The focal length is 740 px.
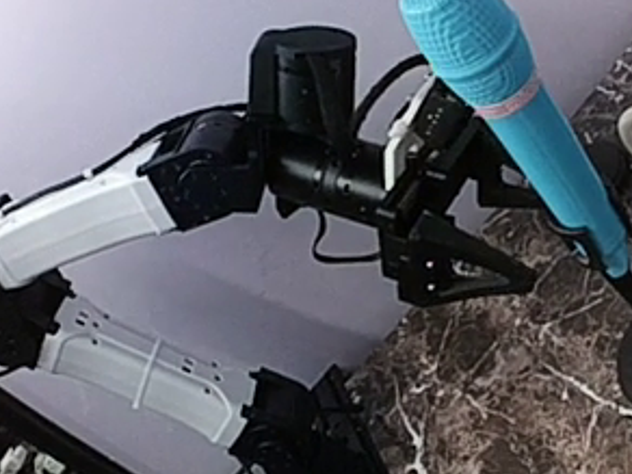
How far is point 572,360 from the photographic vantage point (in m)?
0.594

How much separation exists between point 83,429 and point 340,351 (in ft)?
1.125

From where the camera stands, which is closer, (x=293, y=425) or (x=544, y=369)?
(x=544, y=369)

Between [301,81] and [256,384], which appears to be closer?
[301,81]

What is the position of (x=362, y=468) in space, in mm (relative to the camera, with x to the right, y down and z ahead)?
(43, 231, 716)

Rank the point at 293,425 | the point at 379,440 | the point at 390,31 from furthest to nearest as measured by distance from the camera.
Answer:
the point at 390,31 → the point at 379,440 → the point at 293,425

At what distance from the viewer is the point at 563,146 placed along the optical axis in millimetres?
349

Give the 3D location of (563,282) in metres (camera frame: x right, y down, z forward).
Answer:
(0.231, 0.044, 0.668)

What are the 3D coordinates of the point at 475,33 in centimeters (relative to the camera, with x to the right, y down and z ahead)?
(6.6, -8.5, 29.6)

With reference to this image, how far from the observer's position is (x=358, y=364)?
36.66 inches

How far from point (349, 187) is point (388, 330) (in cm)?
46.2

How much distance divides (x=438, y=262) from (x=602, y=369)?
20.7 centimetres

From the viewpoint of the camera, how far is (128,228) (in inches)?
21.33

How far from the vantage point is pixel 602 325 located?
0.588m

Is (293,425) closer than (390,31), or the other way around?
(293,425)

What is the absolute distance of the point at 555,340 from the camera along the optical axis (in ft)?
2.053

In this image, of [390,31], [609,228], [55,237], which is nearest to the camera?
[609,228]

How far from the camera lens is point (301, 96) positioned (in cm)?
47.9

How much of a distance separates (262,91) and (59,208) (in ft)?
0.617

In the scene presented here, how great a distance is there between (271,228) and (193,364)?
0.242 m

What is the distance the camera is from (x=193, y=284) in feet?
2.839

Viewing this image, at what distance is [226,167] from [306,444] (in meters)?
0.292

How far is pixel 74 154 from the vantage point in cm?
80.0
